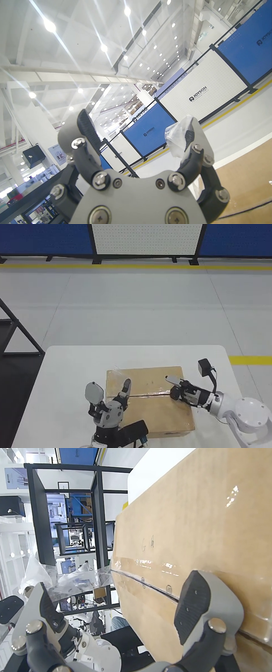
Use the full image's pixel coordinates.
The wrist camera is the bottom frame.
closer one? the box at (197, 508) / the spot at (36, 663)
The spot at (36, 663) is nearer the lens.
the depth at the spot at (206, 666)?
Its depth is about 2.5 inches.
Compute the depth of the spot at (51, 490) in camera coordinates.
39.5 inches, roughly.
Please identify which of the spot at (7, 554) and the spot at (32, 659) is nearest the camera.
The spot at (32, 659).
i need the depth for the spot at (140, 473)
About 23.4 inches from the camera.
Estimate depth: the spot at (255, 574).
Roughly 3.2 inches from the viewpoint.
